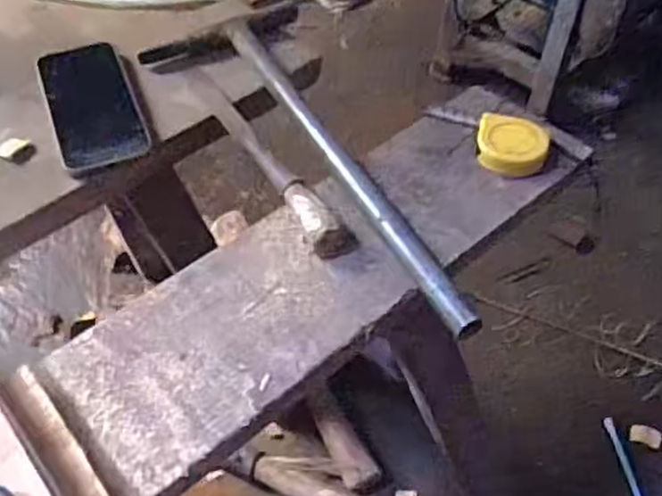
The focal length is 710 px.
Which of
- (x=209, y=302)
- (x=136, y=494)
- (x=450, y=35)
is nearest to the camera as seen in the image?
(x=136, y=494)

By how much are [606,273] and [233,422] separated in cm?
85.9

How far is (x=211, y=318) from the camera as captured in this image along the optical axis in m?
0.501

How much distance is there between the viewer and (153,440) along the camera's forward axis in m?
0.441

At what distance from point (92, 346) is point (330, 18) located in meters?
1.179

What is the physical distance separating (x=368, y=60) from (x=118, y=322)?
1096 mm

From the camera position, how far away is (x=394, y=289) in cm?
50.9

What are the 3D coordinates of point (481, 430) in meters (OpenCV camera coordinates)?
(0.191, 0.232, 0.896)

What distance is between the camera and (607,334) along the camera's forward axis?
103.0 centimetres

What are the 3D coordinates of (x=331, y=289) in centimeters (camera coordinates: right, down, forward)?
(0.0, 3.0, 51.1)

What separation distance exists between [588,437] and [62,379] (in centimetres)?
69.1

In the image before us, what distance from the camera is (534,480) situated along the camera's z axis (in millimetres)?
879

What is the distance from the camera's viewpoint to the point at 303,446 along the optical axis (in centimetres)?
93.7

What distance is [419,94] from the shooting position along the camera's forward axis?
1.427 m

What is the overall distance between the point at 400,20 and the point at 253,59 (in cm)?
90.9

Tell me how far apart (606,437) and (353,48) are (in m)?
0.926

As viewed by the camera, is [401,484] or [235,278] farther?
[401,484]

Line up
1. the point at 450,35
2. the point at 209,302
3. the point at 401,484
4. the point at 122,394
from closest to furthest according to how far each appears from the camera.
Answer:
the point at 122,394
the point at 209,302
the point at 401,484
the point at 450,35

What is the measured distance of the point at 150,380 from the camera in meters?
0.468

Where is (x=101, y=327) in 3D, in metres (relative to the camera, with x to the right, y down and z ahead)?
(-0.163, 0.057, 0.502)

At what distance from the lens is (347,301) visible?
1.649ft

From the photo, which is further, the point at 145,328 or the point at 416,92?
the point at 416,92

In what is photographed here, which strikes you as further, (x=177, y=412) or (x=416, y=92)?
(x=416, y=92)
